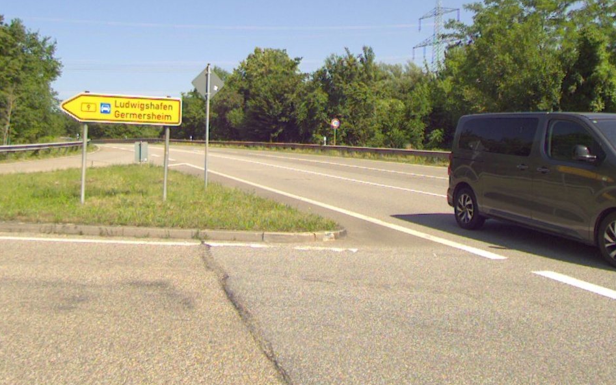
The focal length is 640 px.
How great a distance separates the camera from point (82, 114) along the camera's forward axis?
1160 cm

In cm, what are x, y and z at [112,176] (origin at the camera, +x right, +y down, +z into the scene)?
(-502, -39, 1617)

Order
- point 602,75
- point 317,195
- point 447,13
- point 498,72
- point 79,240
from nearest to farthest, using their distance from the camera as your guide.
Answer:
point 79,240
point 317,195
point 602,75
point 498,72
point 447,13

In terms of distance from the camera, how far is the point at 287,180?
63.7 feet

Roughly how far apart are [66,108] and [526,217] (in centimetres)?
806

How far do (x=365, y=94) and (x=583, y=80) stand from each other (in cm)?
2075

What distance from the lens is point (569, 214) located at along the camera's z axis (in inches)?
339

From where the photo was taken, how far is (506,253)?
8364 mm

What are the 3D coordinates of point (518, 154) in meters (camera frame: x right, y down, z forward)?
(3.05, -0.55, 9.58)

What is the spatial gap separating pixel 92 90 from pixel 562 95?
79.7 feet

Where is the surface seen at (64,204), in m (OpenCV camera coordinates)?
(-4.06, 0.20, 10.48)

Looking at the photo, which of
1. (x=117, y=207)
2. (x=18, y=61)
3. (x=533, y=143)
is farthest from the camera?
(x=18, y=61)

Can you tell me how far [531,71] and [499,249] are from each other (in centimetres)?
2343

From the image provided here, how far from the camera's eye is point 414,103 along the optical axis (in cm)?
4497

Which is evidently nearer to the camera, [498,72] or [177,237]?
[177,237]

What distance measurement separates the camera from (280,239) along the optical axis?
8.73 m

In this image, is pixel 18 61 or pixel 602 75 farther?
pixel 18 61

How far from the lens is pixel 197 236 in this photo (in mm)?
8931

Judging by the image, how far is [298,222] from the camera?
378 inches

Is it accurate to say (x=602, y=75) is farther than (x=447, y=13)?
No

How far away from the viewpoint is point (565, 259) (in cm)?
812

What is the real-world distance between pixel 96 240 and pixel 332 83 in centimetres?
4816

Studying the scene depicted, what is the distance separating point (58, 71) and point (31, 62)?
3925mm
